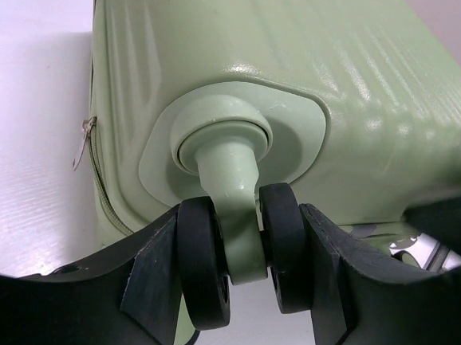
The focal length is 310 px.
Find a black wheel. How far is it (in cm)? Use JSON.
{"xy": [201, 255], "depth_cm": 11.0}
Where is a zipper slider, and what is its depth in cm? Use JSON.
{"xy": [78, 155], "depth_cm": 32.4}
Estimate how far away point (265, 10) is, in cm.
17.8
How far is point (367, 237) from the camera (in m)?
0.25
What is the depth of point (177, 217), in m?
0.12
